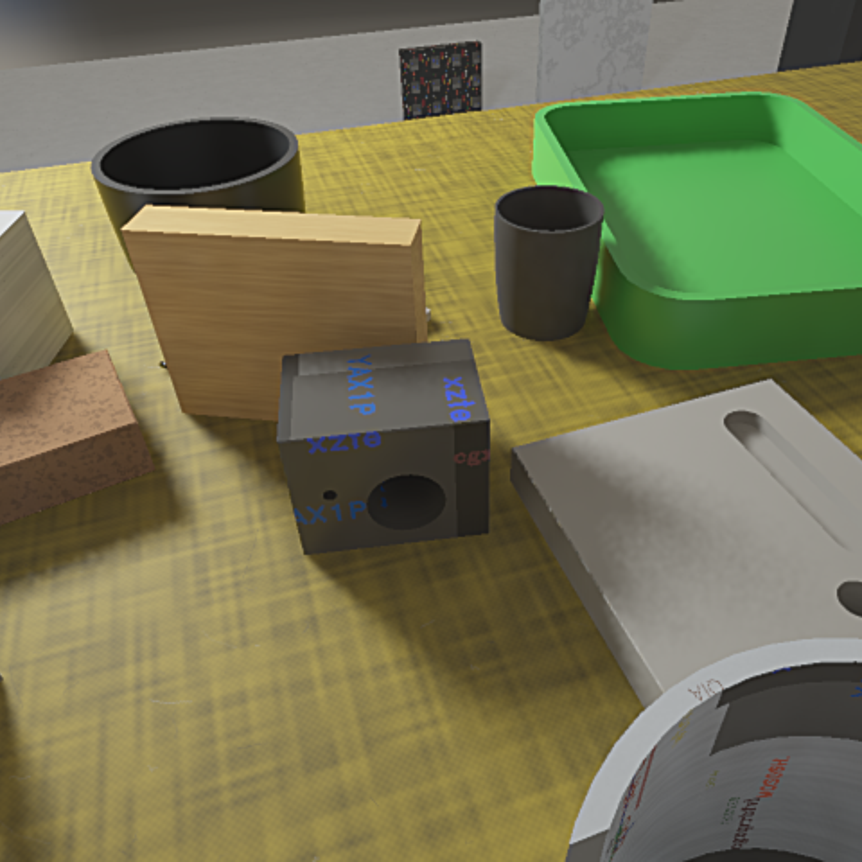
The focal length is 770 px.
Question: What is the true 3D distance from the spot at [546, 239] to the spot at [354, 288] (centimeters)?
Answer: 9.6 cm.

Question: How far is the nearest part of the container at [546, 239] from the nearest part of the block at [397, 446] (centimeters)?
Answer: 7.9 cm.

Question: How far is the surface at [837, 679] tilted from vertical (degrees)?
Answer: 0 deg.

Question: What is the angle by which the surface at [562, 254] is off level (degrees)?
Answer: 89 deg.

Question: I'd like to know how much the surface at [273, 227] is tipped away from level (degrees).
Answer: 0 deg.

